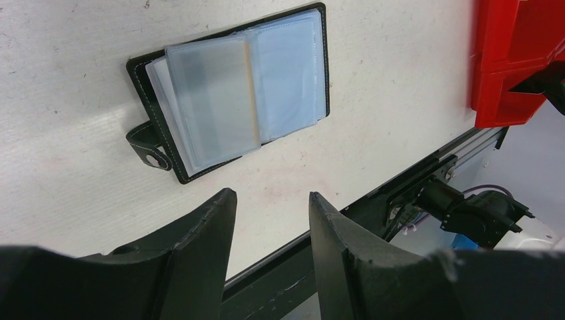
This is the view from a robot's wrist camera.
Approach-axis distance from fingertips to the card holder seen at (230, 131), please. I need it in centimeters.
8.5
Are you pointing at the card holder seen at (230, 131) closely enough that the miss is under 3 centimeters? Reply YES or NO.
NO
